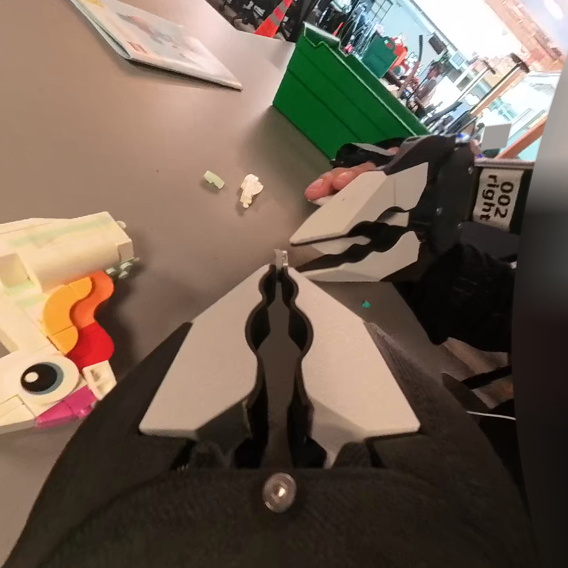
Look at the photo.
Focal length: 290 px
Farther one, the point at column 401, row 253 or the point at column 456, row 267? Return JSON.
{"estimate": "point at column 456, row 267"}
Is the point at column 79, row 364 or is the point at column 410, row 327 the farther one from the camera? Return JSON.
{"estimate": "point at column 410, row 327"}
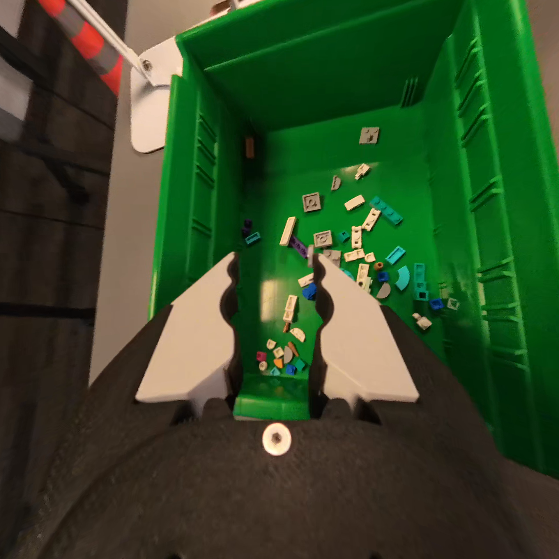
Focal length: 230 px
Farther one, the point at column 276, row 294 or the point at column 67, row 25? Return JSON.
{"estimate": "point at column 67, row 25"}
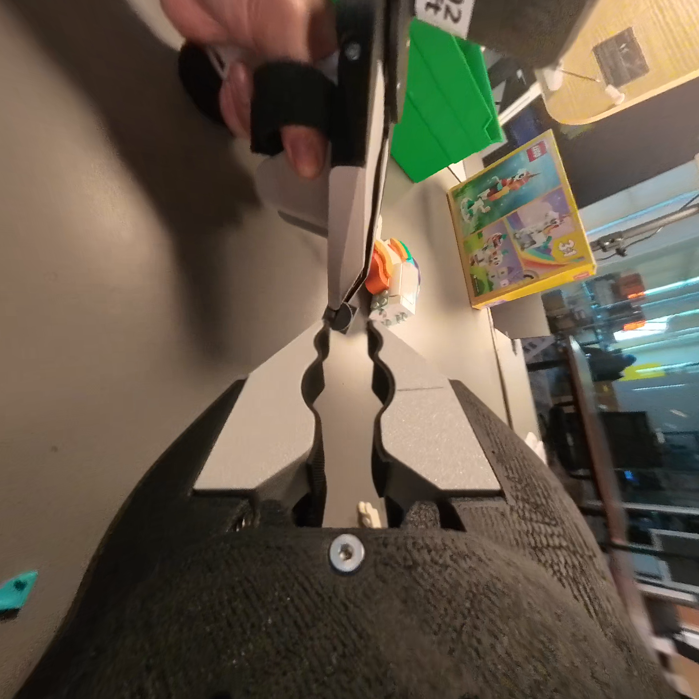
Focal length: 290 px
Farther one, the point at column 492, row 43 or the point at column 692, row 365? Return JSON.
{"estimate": "point at column 692, row 365"}
